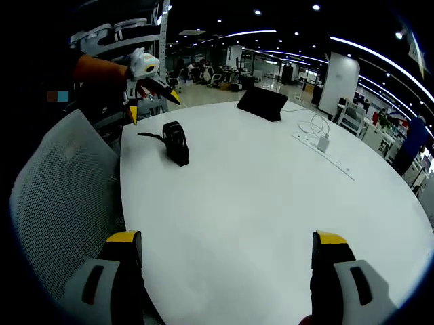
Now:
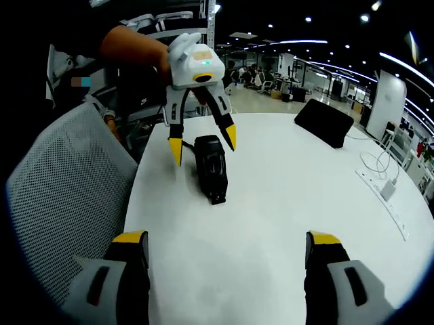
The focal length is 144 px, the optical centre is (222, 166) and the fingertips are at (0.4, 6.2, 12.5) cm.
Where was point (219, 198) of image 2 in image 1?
[184, 161]
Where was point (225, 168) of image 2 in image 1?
[185, 141]
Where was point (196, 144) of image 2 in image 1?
[164, 129]
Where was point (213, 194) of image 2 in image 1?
[180, 159]
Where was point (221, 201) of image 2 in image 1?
[186, 163]
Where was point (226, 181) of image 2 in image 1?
[187, 149]
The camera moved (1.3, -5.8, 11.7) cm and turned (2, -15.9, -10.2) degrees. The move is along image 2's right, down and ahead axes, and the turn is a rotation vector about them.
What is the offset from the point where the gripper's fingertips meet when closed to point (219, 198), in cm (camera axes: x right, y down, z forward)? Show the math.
In image 1: (184, 161)
Lens distortion: small
With the camera's turn undone = (184, 161) rotated by (-2, 15.9, 10.2) degrees = (226, 163)
Disparity in y = 163 − 198 = -35 px
Pixels from centre = 163 − 166 = -3 px
Depth = (focal length × move down − pixels from centre × move ahead) ÷ disparity = (144 × (-5.8) − (-3) × 11.7) ÷ (-35) = (-835.2 − (-35.1)) ÷ (-35) = -800.1 ÷ (-35) = 22.9 cm
Right of the camera = (x − centre x) × depth ÷ focal length = (219 − 222) × 22.9 ÷ 144 = -0.5 cm
Down from the camera = (y − centre y) × depth ÷ focal length = (198 − 166) × 22.9 ÷ 144 = 5.1 cm
Offset = (right, down, depth) − fingertips = (-0.5, 5.1, 22.9) − (0.4, 6.2, 12.5) = (-0.9, -1.1, 10.4) cm
Between the fingers? no
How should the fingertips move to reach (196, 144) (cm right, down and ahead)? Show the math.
In image 1: (164, 129)
Lens distortion: too large to triangulate
Depth ≈ 23.4 cm
Right of the camera = (x − centre x) × depth ÷ focal length = (196 − 222) × 23.4 ÷ 144 = -4.2 cm
Down from the camera = (y − centre y) × depth ÷ focal length = (144 − 166) × 23.4 ÷ 144 = -3.6 cm
Offset = (right, down, depth) − fingertips = (-4.2, -3.6, 23.4) − (0.4, 6.2, 12.5) = (-4.6, -9.8, 10.9) cm
Between the fingers? no
